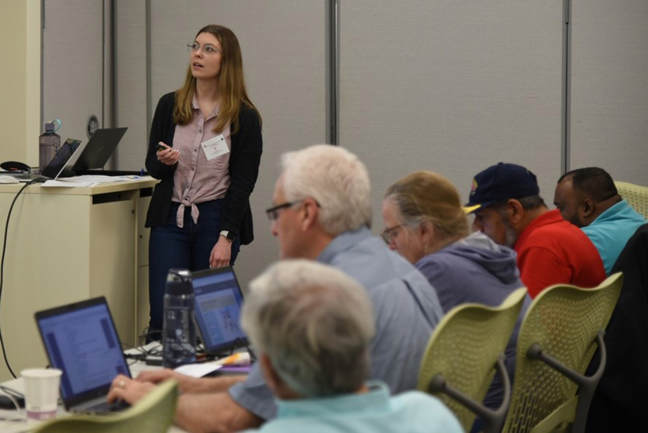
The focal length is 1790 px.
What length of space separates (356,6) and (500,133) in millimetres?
1232

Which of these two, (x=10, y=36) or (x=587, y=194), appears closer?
(x=587, y=194)

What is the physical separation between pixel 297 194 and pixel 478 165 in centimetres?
732

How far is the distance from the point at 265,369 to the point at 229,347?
118 inches

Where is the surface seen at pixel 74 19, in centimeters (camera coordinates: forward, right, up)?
(1127, -157, 124)

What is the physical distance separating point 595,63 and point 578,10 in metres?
0.34

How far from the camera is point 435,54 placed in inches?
451

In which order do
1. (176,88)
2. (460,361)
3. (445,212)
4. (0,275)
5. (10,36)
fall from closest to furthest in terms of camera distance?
(460,361)
(445,212)
(0,275)
(10,36)
(176,88)

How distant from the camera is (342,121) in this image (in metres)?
11.7

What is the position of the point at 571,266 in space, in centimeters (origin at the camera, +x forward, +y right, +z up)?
(640, 89, -18)

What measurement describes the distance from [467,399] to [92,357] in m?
1.06

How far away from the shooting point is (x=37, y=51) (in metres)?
10.3

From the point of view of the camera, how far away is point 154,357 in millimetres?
5387

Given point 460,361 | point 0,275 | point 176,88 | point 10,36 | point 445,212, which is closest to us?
point 460,361

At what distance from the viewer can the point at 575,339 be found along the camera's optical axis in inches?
206

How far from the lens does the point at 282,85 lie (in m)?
11.8

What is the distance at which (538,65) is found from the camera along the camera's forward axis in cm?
1128

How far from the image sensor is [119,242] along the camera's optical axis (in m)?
8.45

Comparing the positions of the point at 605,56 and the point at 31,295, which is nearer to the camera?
the point at 31,295

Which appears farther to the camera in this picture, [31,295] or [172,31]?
[172,31]

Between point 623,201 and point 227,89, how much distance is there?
1.97 m

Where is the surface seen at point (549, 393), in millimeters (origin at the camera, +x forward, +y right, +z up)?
(5258, 662, -520)

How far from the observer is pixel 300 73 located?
1170cm
